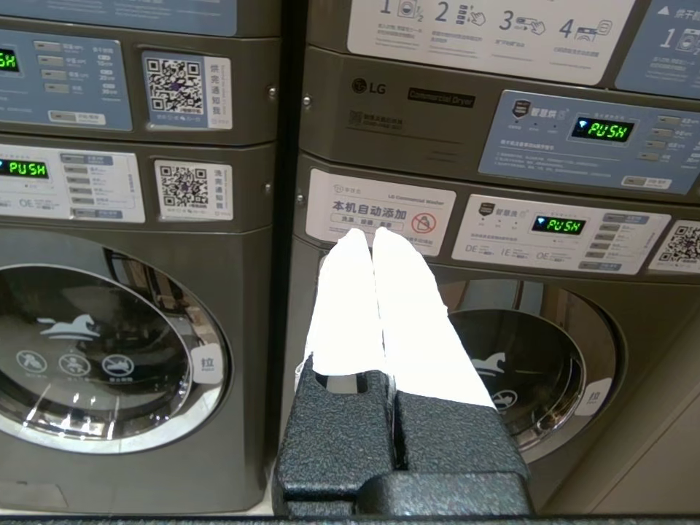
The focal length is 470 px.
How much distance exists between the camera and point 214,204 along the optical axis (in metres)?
0.652

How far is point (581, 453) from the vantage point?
1033mm

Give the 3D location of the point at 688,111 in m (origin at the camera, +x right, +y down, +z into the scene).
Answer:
(0.393, -0.176, 0.568)

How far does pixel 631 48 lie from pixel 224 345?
2.323 ft

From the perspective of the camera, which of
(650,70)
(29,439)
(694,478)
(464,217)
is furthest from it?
(694,478)

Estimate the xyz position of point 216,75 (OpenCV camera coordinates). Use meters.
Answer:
(-0.156, -0.217, 0.549)

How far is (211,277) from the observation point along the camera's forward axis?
2.399 feet

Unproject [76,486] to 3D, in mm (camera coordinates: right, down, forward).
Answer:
(-614, 502, 1039)

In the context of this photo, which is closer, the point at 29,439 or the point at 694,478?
the point at 29,439

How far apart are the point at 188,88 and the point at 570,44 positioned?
16.79 inches

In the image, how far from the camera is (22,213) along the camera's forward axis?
24.65 inches

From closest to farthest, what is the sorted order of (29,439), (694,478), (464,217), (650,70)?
(650,70) → (464,217) → (29,439) → (694,478)

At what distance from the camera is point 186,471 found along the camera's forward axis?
103.2cm

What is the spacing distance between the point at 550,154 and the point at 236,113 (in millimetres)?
384

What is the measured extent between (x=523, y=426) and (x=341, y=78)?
0.763m

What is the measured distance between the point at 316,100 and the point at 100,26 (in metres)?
0.245

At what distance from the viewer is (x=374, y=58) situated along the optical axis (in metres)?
0.530

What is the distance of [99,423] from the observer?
91.2 cm

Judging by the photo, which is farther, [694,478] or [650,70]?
[694,478]

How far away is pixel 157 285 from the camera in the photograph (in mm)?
731

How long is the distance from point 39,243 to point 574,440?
1032 millimetres

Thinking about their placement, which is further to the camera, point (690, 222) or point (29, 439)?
point (29, 439)

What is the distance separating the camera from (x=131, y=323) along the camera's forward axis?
30.74 inches
